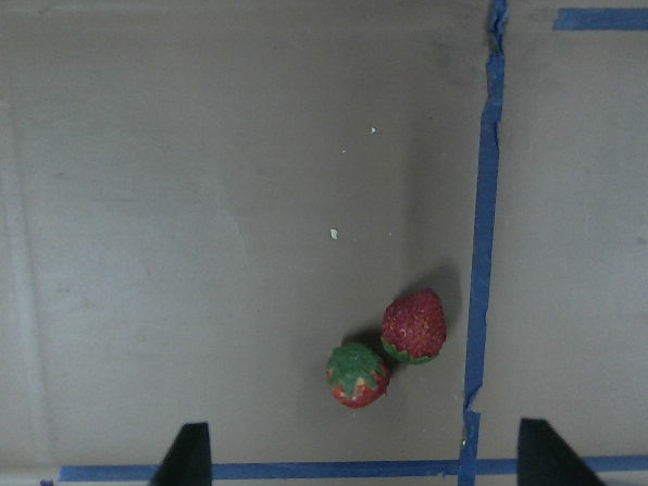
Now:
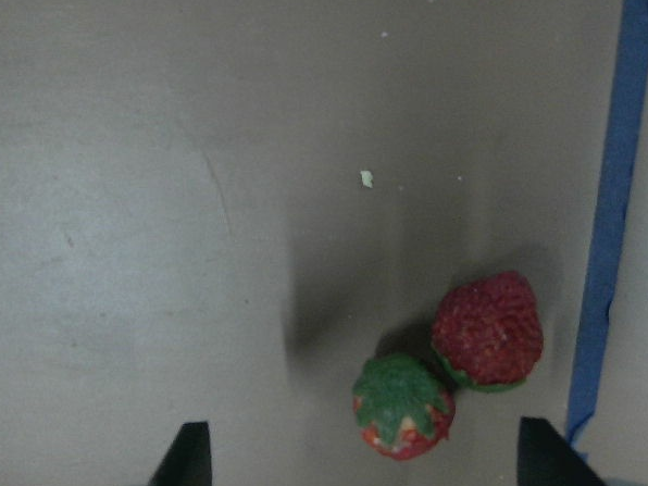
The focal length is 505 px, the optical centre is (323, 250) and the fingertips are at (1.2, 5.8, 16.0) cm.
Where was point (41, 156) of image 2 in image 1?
[135, 219]
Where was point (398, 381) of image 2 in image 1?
[354, 356]
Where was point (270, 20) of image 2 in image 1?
[277, 142]
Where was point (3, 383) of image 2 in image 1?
[94, 366]
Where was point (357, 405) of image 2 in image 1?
[329, 374]
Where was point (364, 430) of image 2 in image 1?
[334, 388]
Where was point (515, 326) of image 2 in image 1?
[433, 320]
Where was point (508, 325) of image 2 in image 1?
[429, 320]
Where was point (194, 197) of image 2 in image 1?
[227, 244]
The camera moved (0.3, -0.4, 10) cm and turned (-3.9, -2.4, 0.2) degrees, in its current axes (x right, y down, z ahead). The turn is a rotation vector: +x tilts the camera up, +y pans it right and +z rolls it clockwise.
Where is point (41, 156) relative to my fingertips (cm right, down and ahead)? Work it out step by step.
Same point in image 1: (135, 219)
Lens distortion: small
With the camera's turn undone = (135, 219) rotated by (3.9, 2.4, -0.2) degrees = (157, 186)
Disparity in x = 157 − 41 = 116 px
Pixels from centre = 157 − 323 = -166 px
Depth = (focal length × move right − pixels from centre × move ahead) / disparity = (505 × 0.3 − (-166) × 10) / 116 = (151.5 − (-1660)) / 116 = 1811.5 / 116 = 15.6 cm
Right of the camera = (x − centre x) × depth / focal length = (41 − 323) × 15.6 / 505 = -8.7 cm
Down from the camera = (y − centre y) × depth / focal length = (156 − 250) × 15.6 / 505 = -2.9 cm
Offset = (right, down, depth) − fingertips = (-8.7, -2.9, 15.6) − (1.2, 5.8, 16.0) = (-9.9, -8.7, -0.4) cm
Between the fingers? no
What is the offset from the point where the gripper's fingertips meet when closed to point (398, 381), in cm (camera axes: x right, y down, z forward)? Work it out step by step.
Same point in image 1: (354, 356)
Lens distortion: small
With the camera's turn undone = (354, 356) rotated by (3.9, 2.4, -0.2) degrees = (375, 321)
Disparity in y = 321 − 381 = -60 px
Pixels from centre = 321 − 250 = 71 px
Depth = (focal length × move down − pixels from centre × move ahead) / disparity = (505 × (-0.4) − 71 × 10) / (-60) = (-202 − 710) / (-60) = -912 / (-60) = 15.2 cm
Right of the camera = (x − centre x) × depth / focal length = (398 − 323) × 15.2 / 505 = 2.3 cm
Down from the camera = (y − centre y) × depth / focal length = (381 − 250) × 15.2 / 505 = 3.9 cm
Offset = (right, down, depth) − fingertips = (2.3, 3.9, 15.2) − (1.2, 5.8, 16.0) = (1.1, -1.9, -0.8) cm
Between the fingers? no
